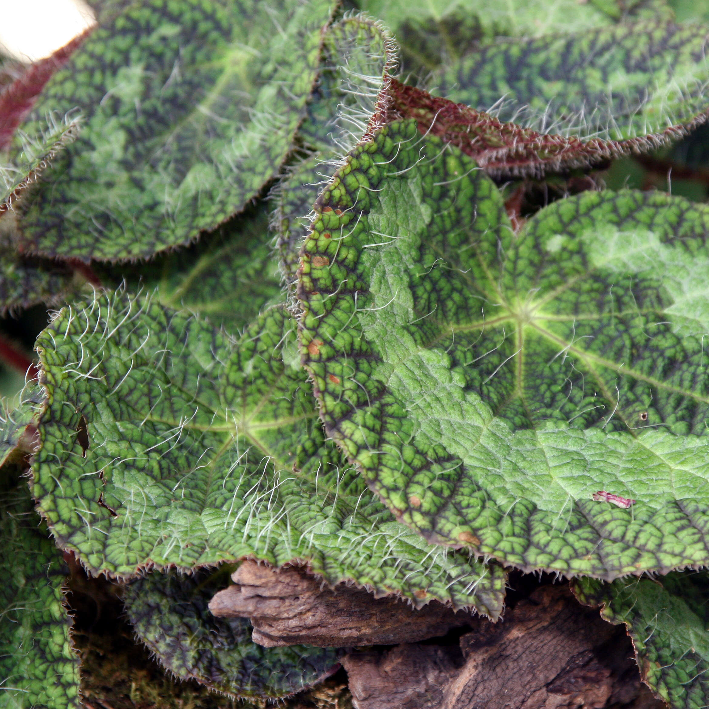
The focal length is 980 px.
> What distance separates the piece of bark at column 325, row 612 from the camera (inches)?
5.3
